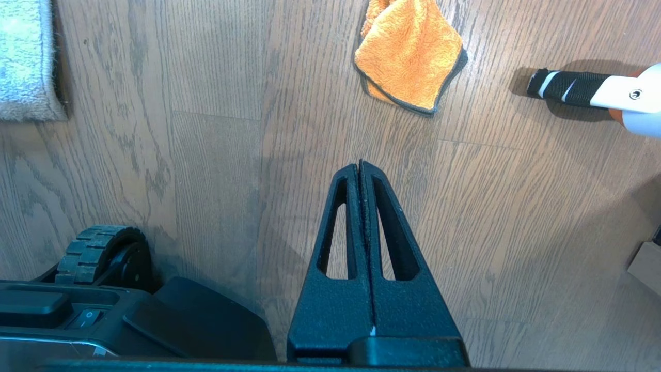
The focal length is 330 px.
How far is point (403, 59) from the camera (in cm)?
39.5
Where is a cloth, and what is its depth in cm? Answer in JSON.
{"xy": [409, 53], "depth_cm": 39.3}
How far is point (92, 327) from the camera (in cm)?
32.1
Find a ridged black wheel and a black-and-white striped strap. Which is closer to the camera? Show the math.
Ridged black wheel: pixel (93, 249), depth ≈ 43.2 cm
Black-and-white striped strap: pixel (565, 87), depth ≈ 36.5 cm
Compare the depths: 36.5 < 43.2
Answer: black-and-white striped strap
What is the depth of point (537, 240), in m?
0.52
